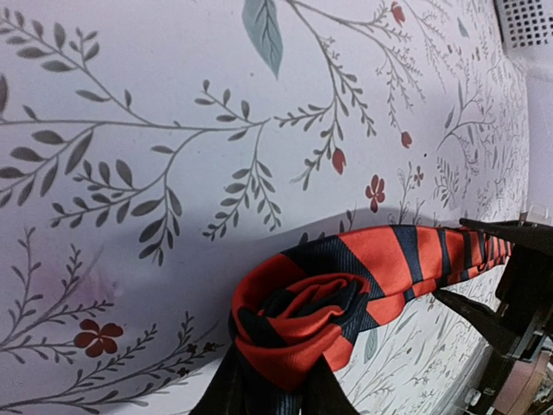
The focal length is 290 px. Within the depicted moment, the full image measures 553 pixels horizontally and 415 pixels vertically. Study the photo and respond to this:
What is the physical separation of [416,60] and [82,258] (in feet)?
0.617

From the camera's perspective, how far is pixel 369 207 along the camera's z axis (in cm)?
13.3

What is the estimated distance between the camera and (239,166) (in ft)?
0.301

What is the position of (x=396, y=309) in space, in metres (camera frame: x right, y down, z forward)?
(0.068, 0.059, 0.147)

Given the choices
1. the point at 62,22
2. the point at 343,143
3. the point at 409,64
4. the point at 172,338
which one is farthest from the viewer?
the point at 409,64

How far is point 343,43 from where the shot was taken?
0.111 m

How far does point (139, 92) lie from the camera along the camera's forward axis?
0.070 m

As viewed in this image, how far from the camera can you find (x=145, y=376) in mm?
80

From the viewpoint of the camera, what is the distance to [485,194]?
264 millimetres

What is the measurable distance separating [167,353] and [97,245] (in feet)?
0.140

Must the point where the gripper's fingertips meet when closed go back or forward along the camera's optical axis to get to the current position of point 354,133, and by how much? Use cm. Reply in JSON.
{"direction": "forward", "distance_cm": 2.7}

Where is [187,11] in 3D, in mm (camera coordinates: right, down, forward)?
(-26, -58, 73)

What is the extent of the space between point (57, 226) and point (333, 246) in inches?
3.79

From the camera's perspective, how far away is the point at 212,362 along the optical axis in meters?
0.095

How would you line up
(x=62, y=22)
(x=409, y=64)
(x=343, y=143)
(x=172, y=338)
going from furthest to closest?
(x=409, y=64) → (x=343, y=143) → (x=172, y=338) → (x=62, y=22)

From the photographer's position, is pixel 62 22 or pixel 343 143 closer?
pixel 62 22

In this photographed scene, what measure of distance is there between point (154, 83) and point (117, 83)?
10 mm

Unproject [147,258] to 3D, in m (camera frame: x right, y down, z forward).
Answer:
(-0.036, 0.016, 0.078)

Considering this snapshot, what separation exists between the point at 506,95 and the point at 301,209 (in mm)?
427

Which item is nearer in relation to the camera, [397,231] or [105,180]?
[105,180]

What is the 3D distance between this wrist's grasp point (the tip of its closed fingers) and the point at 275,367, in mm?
26

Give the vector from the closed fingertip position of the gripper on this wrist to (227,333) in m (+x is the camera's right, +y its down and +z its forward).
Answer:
(-0.017, -0.006, 0.004)

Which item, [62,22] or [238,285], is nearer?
[62,22]

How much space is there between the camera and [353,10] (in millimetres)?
113

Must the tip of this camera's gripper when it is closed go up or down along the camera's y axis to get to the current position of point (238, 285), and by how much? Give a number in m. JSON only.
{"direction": "up", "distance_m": 0.025}

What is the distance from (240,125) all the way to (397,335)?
0.568 feet

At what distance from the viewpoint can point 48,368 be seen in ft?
0.200
